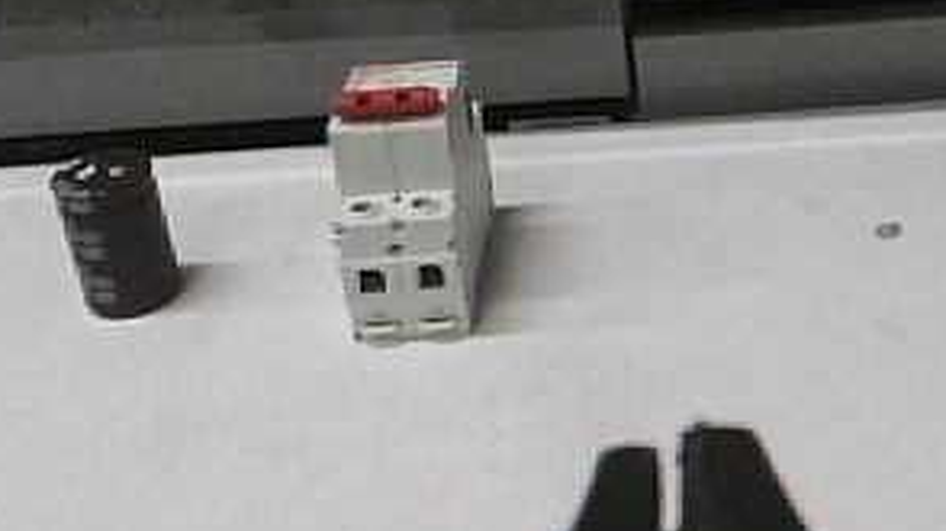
In the real world, how long is the black cylinder? 5.2cm.
Along the viewing direction, how far away is the black cylinder? 48.3cm.
